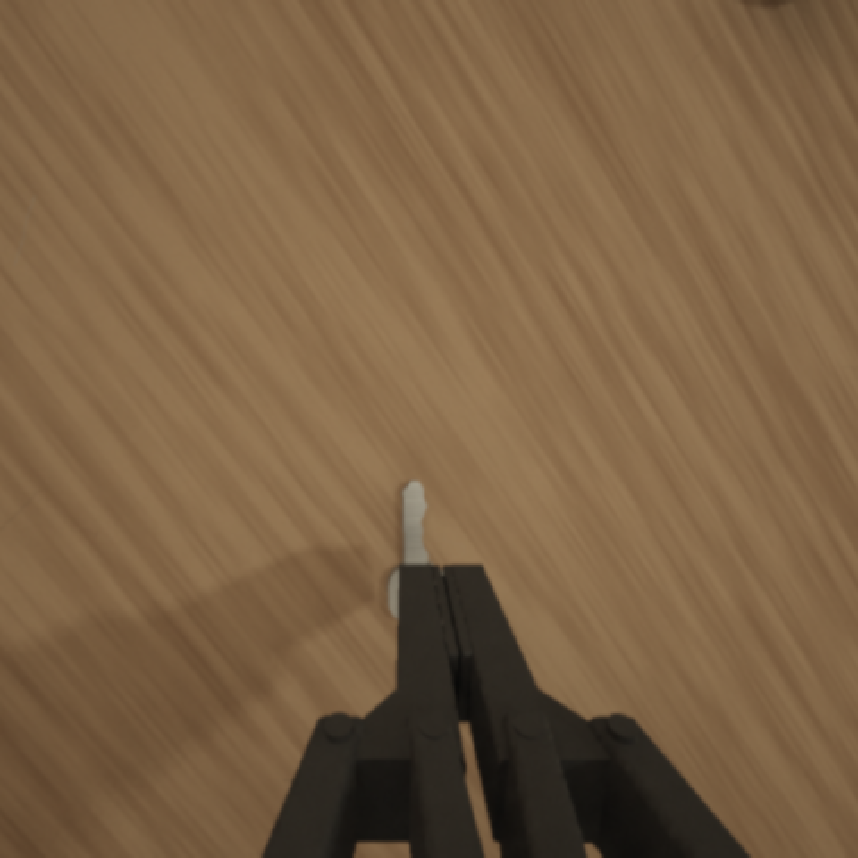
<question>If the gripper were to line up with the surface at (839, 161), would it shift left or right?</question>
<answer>right</answer>
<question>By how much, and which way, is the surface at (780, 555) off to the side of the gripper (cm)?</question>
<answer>right 14.0 centimeters</answer>
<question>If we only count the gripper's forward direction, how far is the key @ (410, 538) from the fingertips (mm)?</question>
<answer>roughly 31 millimeters</answer>
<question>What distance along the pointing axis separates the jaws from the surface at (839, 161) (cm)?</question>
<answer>roughly 9.8 centimeters</answer>
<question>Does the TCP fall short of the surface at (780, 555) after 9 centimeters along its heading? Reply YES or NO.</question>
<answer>NO</answer>
